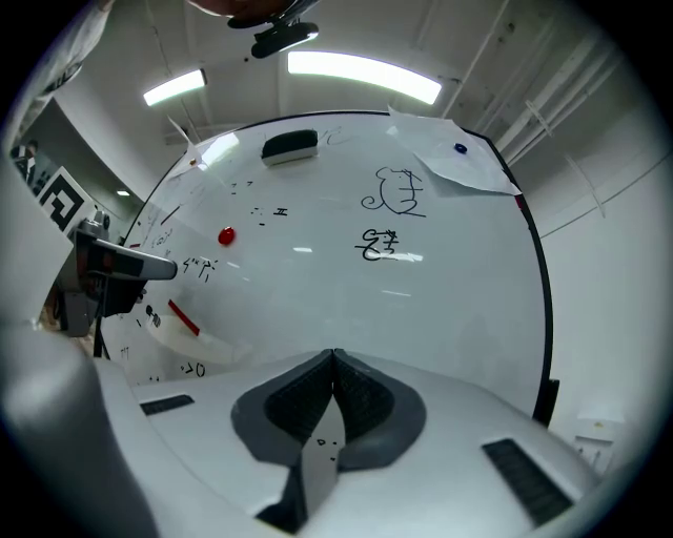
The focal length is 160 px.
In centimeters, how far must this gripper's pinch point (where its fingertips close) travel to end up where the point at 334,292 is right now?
6.9

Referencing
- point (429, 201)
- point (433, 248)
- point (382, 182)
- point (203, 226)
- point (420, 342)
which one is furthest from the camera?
point (203, 226)

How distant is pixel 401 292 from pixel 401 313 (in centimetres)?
2.2

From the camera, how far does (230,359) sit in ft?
0.507

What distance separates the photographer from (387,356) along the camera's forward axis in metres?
0.140

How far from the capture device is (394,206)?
20.0 centimetres

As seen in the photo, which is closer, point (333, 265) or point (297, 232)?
point (333, 265)

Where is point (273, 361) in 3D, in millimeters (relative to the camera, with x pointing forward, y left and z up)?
(151, 66, -99)

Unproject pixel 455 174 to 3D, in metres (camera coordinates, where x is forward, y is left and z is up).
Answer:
(0.210, -0.205, 0.163)

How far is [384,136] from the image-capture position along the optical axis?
270 mm

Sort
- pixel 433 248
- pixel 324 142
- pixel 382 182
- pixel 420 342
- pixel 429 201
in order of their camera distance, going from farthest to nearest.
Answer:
1. pixel 324 142
2. pixel 382 182
3. pixel 429 201
4. pixel 433 248
5. pixel 420 342

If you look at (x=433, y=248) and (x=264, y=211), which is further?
(x=264, y=211)

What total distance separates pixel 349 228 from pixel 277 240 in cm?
9.7

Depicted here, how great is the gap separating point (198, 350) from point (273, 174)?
310mm

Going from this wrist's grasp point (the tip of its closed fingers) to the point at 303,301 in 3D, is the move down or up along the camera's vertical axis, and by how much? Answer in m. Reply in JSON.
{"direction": "up", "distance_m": 0.019}

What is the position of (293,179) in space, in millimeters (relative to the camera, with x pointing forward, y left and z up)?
(245, 72, 156)

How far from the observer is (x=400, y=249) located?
177 mm

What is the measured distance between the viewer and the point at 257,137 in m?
0.348

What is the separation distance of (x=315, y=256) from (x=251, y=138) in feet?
1.516

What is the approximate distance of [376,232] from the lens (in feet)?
0.618

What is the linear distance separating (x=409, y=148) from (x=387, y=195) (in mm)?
151

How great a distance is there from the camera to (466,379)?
118 millimetres

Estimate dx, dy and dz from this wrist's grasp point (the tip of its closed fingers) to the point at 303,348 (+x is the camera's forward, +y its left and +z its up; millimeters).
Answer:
(46, 26, -27)

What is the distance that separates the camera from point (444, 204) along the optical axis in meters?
0.193

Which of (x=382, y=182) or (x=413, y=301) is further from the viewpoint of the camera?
(x=382, y=182)

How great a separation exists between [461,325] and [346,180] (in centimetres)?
24.7

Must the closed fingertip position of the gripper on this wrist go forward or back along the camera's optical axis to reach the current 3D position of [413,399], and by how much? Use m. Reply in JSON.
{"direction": "back", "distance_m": 0.055}
